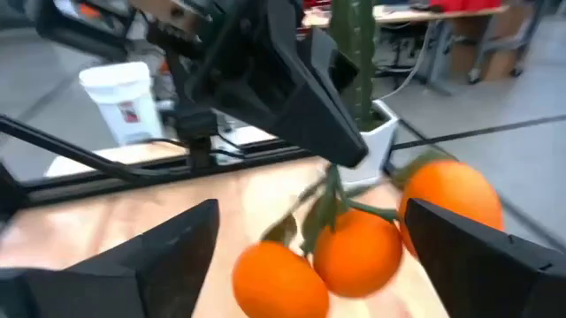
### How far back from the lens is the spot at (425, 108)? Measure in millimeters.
Maybe 2624 mm.

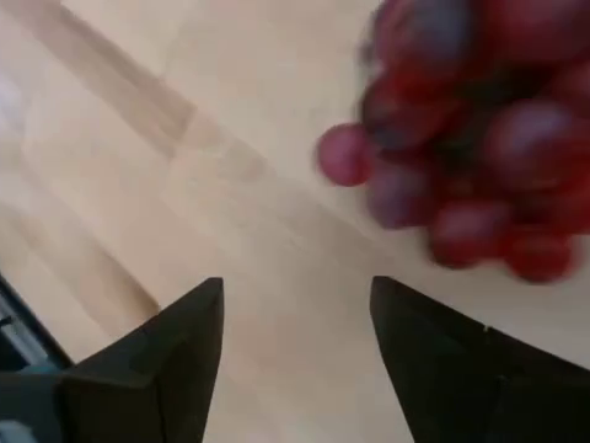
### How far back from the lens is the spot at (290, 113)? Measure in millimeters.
Maybe 143 mm.

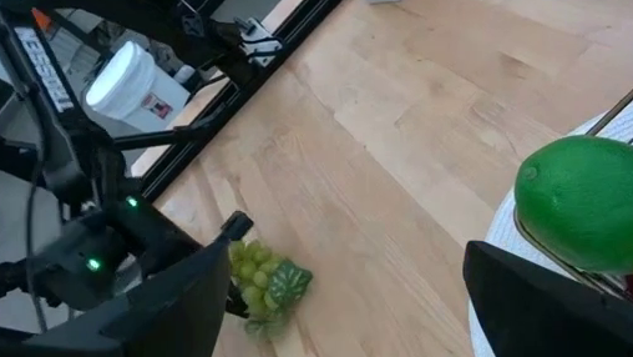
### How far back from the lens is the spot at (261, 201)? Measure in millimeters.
Maybe 597 mm.

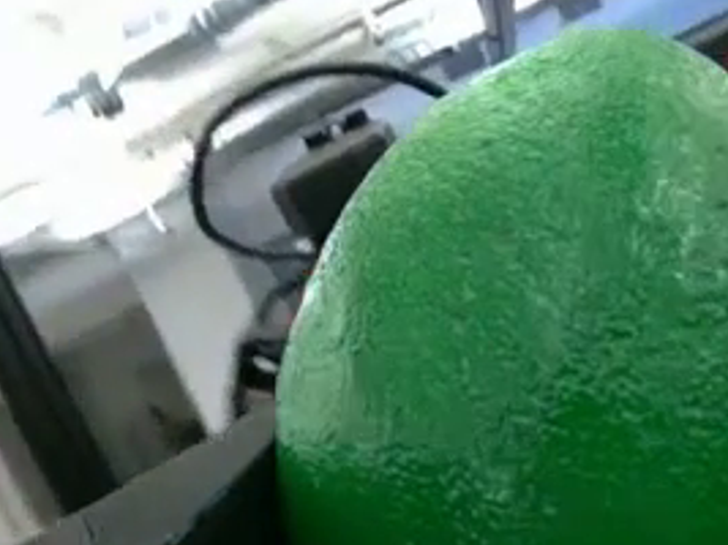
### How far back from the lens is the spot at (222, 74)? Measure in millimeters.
Maybe 4672 mm.

